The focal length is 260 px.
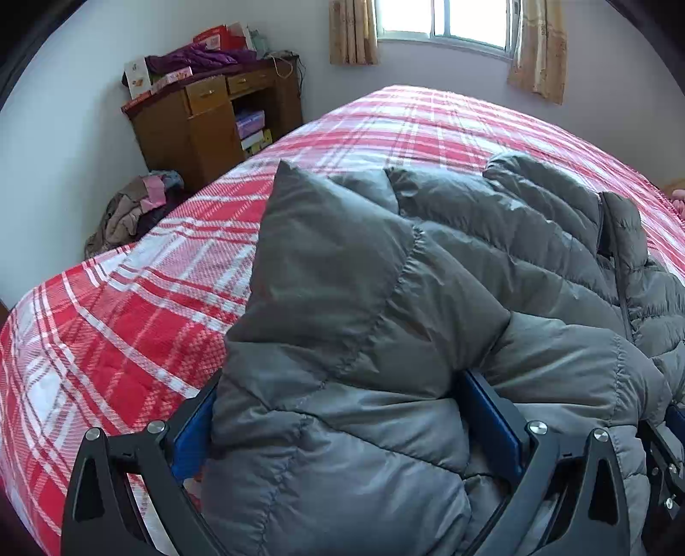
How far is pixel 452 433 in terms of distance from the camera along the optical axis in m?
0.08

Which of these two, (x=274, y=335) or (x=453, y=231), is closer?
(x=274, y=335)

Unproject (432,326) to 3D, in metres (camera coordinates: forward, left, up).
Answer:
(0.098, -0.034, -0.013)

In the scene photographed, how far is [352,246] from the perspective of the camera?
103 mm

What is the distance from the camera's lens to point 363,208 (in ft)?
0.37

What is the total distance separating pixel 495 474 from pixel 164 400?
0.15 metres

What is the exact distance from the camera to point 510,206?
0.13m

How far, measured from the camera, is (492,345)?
0.10 metres

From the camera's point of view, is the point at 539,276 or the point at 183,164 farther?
the point at 183,164

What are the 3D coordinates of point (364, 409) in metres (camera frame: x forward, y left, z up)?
(0.083, -0.007, -0.039)

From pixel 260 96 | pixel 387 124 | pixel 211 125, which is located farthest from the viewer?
pixel 260 96

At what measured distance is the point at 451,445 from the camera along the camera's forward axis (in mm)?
78

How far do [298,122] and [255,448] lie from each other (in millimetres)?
2135

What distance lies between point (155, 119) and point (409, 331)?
5.119 feet

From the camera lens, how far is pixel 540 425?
60 millimetres

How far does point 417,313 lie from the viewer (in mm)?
98

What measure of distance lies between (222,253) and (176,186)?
4.508 feet

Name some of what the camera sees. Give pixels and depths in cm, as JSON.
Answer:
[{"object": "grey puffer jacket", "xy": [427, 278], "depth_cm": 10.3}, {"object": "wooden desk", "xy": [192, 124], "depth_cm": 90.2}, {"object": "red plaid bed", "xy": [129, 320], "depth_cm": 14.1}]
